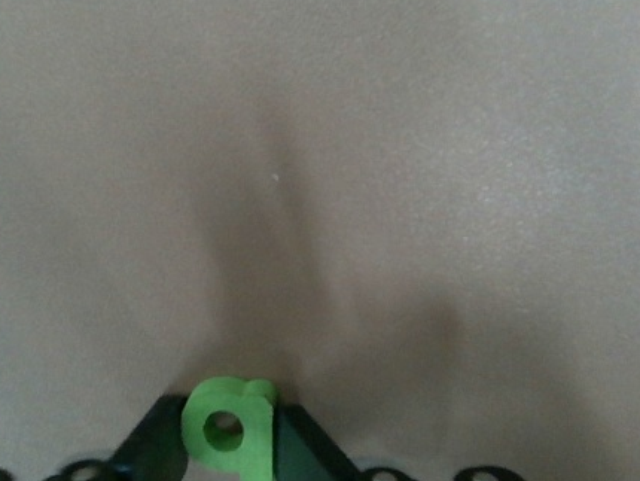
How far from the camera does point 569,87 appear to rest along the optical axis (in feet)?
0.405

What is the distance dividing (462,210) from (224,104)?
58 mm

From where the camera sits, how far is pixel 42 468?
15.4 cm

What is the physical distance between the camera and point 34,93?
0.414 ft

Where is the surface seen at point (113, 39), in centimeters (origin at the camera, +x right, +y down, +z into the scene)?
(-4.5, -4.4, 12.3)

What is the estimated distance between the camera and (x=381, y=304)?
0.138m

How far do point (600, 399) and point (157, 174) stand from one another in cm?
11.8

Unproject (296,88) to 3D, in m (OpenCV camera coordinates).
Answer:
(-0.005, -0.033, 0.125)

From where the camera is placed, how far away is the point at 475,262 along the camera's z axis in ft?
0.442

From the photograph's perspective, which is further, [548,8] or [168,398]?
[168,398]

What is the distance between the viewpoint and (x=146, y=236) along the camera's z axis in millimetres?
135

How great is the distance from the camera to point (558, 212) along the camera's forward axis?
0.131 meters

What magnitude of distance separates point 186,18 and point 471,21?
6.0cm

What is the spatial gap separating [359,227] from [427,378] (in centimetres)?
4.2

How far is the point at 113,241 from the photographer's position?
13.3 cm

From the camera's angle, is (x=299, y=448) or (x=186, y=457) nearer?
(x=299, y=448)

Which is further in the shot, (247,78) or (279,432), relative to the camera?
(279,432)

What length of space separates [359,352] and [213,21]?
0.083 m

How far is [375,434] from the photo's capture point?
0.487 ft

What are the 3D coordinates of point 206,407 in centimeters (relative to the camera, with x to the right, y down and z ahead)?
(-2.8, 4.1, 14.1)

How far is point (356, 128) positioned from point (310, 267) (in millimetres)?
34
